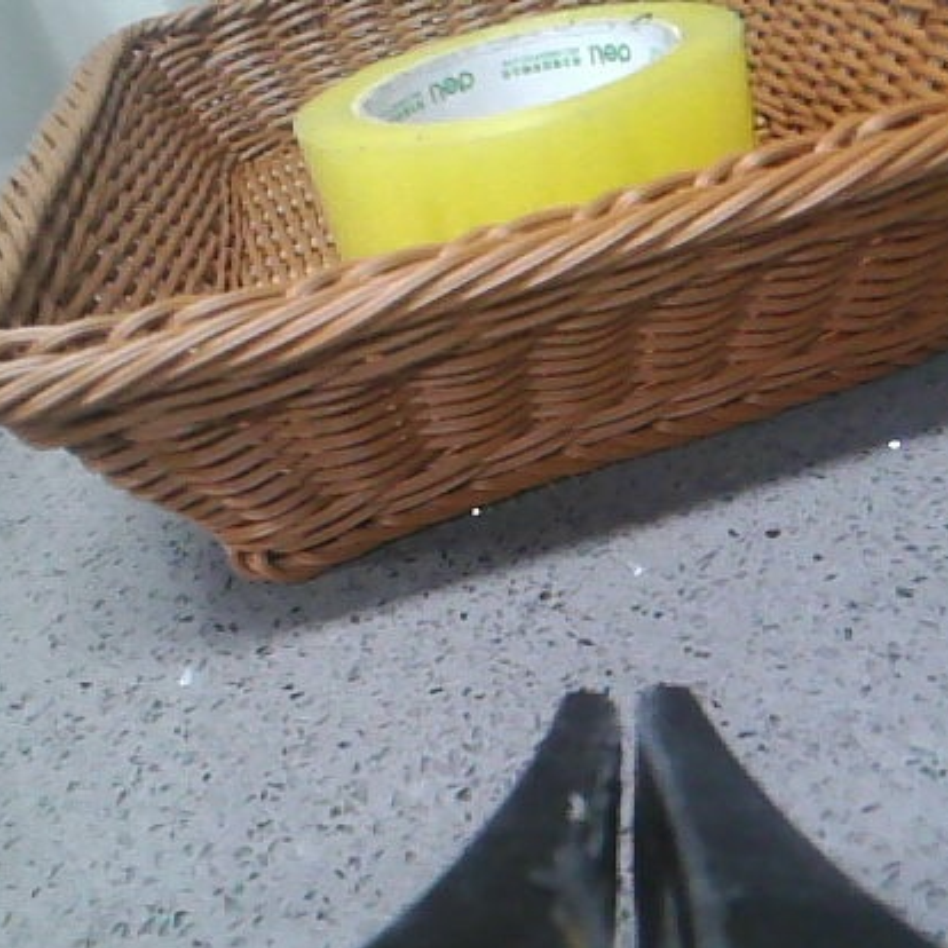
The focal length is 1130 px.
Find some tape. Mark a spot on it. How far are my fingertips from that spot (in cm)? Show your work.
Where the fingertips would meet: at (613, 824), depth ≈ 11.6 cm
Tape: at (511, 120), depth ≈ 24.2 cm
Forward = object depth - fingertip depth = 24.2 - 11.6 = 12.6 cm
Right of the fingertips ≈ -2.2 cm
Down from the fingertips ≈ -11.5 cm
Straight-line distance = √(forward² + right² + down²) = √(12.6² + (-2.2)² + (-11.5)²) = 17.2 cm
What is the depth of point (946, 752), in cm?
16.4
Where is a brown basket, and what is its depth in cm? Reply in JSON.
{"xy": [262, 344], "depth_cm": 17.0}
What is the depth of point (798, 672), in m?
0.182
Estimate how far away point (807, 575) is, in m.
0.200
